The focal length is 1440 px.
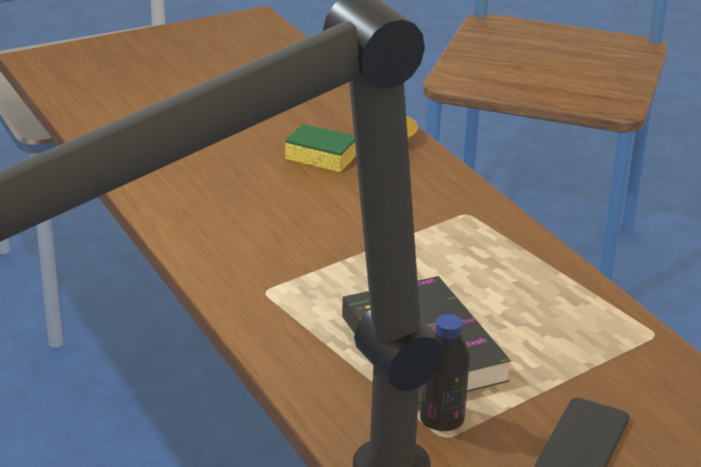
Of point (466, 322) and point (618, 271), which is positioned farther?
point (618, 271)

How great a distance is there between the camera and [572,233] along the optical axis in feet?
10.706

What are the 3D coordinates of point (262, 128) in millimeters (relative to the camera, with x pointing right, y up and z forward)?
(-141, 168, 2305)

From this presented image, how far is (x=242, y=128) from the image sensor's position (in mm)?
1209

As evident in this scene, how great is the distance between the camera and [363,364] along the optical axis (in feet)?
5.817

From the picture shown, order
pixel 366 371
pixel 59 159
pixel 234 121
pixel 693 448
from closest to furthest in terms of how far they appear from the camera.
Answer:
pixel 59 159 < pixel 234 121 < pixel 693 448 < pixel 366 371

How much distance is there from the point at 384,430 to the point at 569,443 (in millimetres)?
249

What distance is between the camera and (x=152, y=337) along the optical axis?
9.440 feet

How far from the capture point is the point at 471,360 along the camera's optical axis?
5.689 ft

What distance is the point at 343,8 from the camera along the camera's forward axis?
1282 millimetres

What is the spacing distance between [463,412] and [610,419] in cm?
17.3

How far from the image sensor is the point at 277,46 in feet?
8.464

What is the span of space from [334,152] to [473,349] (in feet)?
1.725

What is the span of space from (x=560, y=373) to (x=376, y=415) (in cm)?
33.9

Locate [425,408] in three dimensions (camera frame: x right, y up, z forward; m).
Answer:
(0.086, -0.202, 1.663)

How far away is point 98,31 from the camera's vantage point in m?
4.156

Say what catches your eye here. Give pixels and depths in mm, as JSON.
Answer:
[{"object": "bottle", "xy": [448, 379], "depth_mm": 1628}]

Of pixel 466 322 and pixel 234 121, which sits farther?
pixel 466 322
